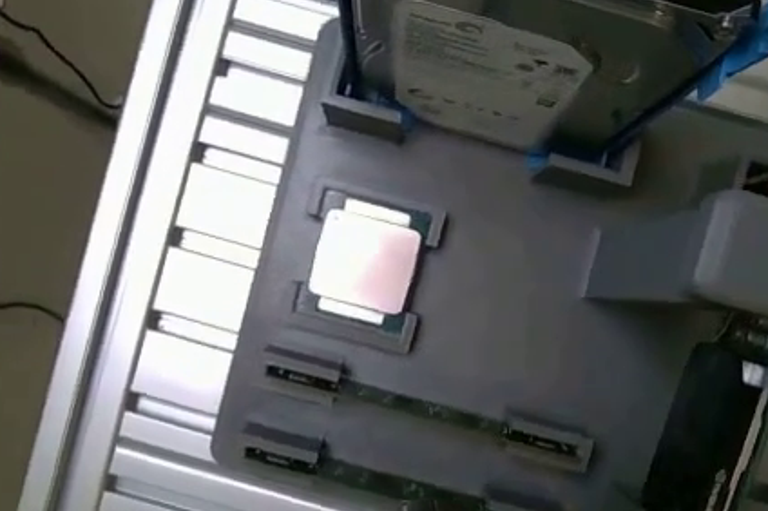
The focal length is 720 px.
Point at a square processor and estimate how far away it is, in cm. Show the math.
Location: (364, 256)
Edges: (318, 249), (412, 275)
Span in pixels = sqrt((412 - 318)^2 + (275 - 249)^2) = 98 px
Physical span: about 4.1 cm
Depth = focal length * physical span / span in pixels = 720 * 4.1 / 98 = 30.1 cm
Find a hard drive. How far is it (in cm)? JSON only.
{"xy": [546, 40], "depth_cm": 19.5}
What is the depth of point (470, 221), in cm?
31.5
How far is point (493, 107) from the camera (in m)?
0.26
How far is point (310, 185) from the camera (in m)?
0.32
